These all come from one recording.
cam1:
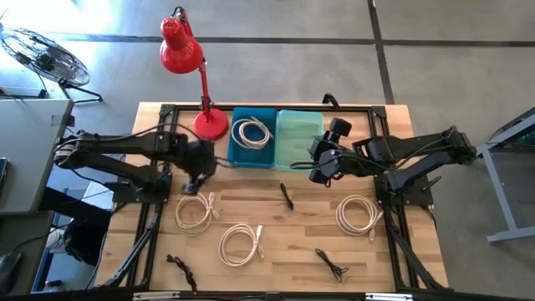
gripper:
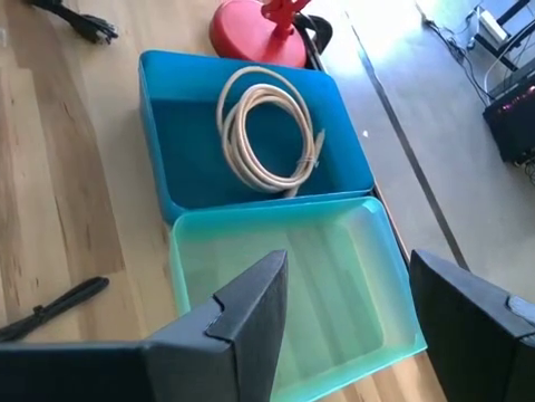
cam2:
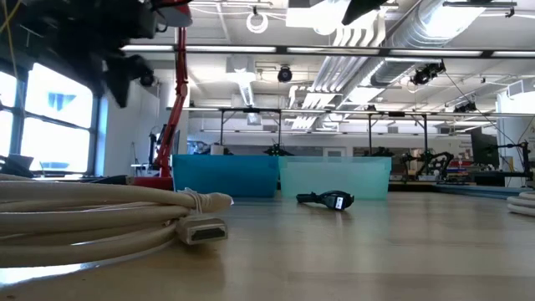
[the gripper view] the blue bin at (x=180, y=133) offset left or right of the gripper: Left by 6.9 inches.
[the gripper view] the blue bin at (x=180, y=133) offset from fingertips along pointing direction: 13.0 inches.
